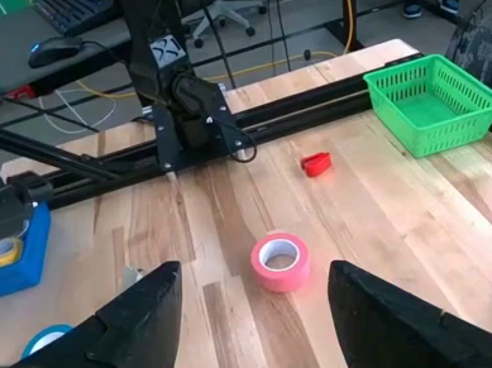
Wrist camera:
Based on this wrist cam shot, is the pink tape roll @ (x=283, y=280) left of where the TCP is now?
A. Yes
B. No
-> B
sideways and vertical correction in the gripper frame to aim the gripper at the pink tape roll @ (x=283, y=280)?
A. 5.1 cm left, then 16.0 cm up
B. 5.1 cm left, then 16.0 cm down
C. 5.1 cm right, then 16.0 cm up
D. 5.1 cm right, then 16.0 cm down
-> D
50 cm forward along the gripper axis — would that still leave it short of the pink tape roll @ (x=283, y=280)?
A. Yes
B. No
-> B
